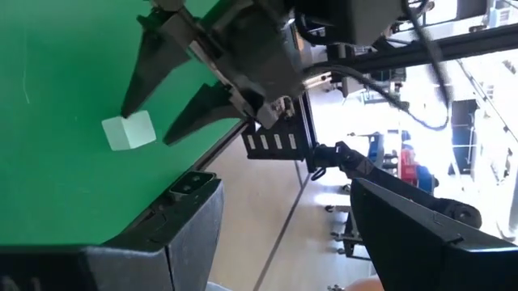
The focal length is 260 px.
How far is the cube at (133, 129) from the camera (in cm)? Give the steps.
Real size ≈ 4.2 cm
Edges: (106, 137), (152, 125)
Size in pixels = √((152 − 106)² + (137 − 125)²) = 48 px
Depth = focal length × real size / size in pixels = 260 × 4.2 / 48 = 22.8 cm
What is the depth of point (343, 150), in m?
0.71
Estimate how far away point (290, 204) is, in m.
2.70
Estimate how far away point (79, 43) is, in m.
0.23
